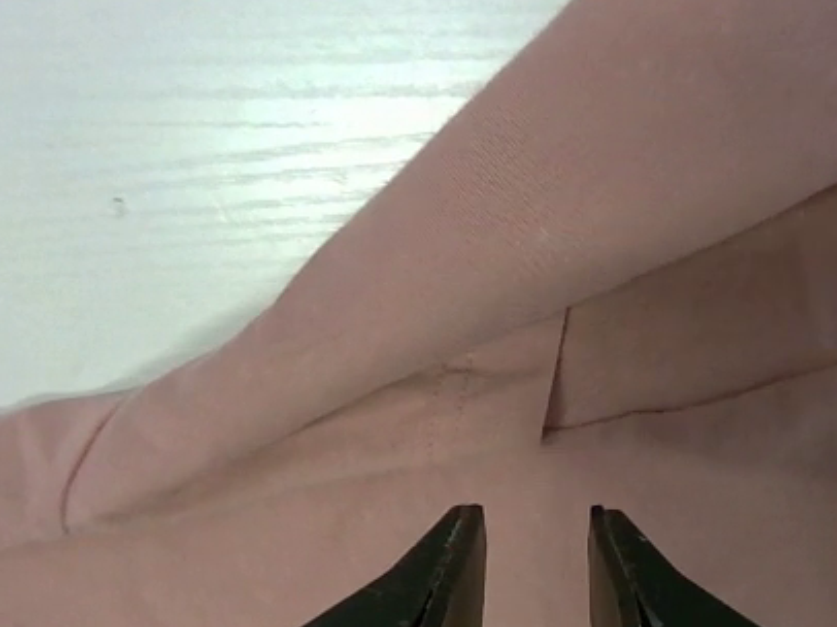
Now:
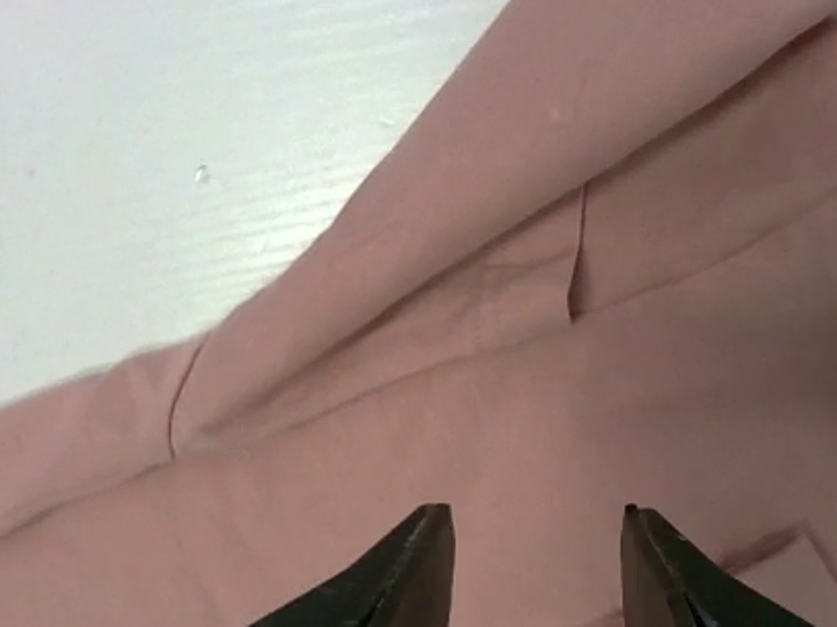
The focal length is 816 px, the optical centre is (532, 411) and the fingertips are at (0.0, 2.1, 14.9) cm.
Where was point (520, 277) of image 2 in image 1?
[487, 387]
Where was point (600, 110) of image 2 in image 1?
[599, 237]
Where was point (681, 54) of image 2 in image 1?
[705, 182]
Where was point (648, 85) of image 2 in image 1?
[661, 213]
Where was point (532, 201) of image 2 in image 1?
[509, 318]
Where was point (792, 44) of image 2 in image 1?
out of view
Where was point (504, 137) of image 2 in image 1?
[482, 245]
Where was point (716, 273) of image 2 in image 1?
[712, 410]
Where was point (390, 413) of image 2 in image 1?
[324, 509]
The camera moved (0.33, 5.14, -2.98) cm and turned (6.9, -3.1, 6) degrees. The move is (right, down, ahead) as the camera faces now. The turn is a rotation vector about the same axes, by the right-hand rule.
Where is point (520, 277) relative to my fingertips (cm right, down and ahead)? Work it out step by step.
Match in image 1: (487, 387)
Lens distortion: small
Corrected for the turn = (487, 387) rotated by (-6.9, 3.1, -6) degrees = (534, 488)
Disparity in y = 488 - 277 = 211 px
Pixels from centre = 488 - 411 = 77 px
Depth = (focal length * move down - pixels from centre * move ahead) / disparity = (816 * 5.14 - 77 * (-2.98)) / 211 = (4194.24 - (-229.46)) / 211 = 4423.7 / 211 = 21.0 cm
Right of the camera = (x - centre x) * depth / focal length = (520 - 532) * 21.0 / 816 = -0.3 cm
Down from the camera = (y - centre y) * depth / focal length = (277 - 411) * 21.0 / 816 = -3.4 cm
Offset = (right, down, depth) - fingertips = (-0.3, -3.4, 21.0) - (0.0, 2.1, 14.9) = (-0.3, -5.5, 6.1) cm
Between the fingers? no
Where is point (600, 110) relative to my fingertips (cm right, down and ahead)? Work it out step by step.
Match in image 1: (599, 237)
Lens distortion: small
Corrected for the turn = (599, 237) rotated by (-6.9, 3.1, -6) degrees = (629, 329)
Disparity in y = 329 - 110 = 219 px
Pixels from centre = 329 - 411 = -82 px
Depth = (focal length * move down - pixels from centre * move ahead) / disparity = (816 * 5.14 - (-82) * (-2.98)) / 219 = (4194.24 - 244.36) / 219 = 3949.88 / 219 = 18.0 cm
Right of the camera = (x - centre x) * depth / focal length = (600 - 532) * 18.0 / 816 = 1.5 cm
Down from the camera = (y - centre y) * depth / focal length = (110 - 411) * 18.0 / 816 = -6.6 cm
Offset = (right, down, depth) - fingertips = (1.5, -6.6, 18.0) - (0.0, 2.1, 14.9) = (1.5, -8.7, 3.1) cm
Between the fingers? no
